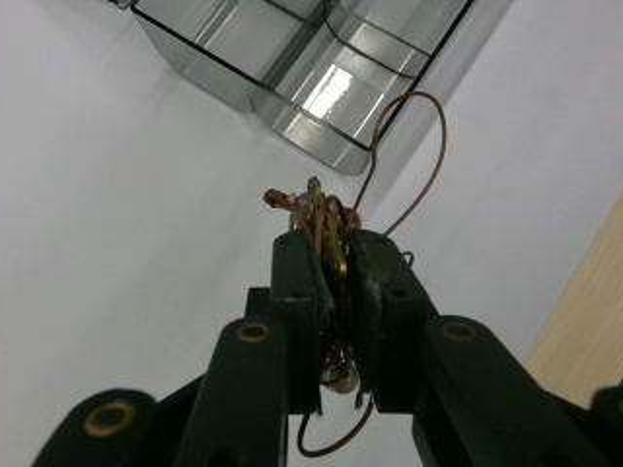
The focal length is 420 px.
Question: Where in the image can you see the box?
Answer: (x=312, y=67)

